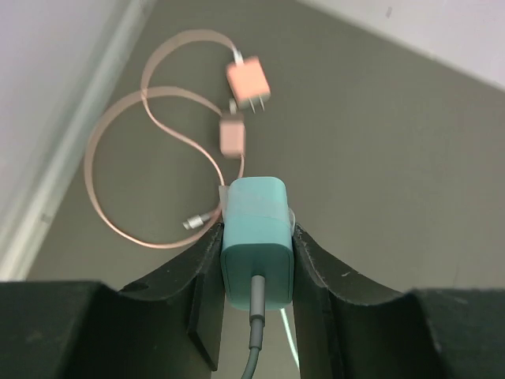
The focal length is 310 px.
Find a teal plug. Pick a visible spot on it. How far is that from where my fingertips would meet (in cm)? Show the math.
Where the fingertips would meet: pixel (258, 229), depth ≈ 14.9 cm
Teal plug: pixel (256, 238), depth ≈ 11.6 cm
Forward = object depth − fingertip depth = 11.6 − 14.9 = -3.3 cm
Right of the fingertips ≈ -0.1 cm
Down from the fingertips ≈ -0.1 cm
Total distance = √(forward² + right² + down²) = √((-3.3)² + (-0.1)² + (-0.1)²) = 3.3 cm
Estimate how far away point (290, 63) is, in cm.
40.5
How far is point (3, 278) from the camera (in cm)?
32.9
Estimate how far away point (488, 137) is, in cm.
43.3
